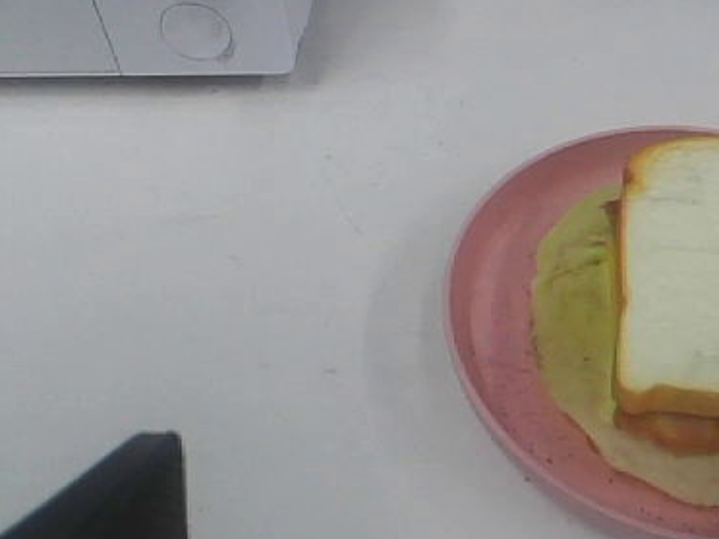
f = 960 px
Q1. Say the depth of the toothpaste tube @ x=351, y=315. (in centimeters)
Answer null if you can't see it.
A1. null

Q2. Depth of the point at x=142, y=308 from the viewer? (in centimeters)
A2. 45.8 centimeters

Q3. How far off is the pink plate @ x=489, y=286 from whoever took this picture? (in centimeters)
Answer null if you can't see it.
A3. 43.3 centimeters

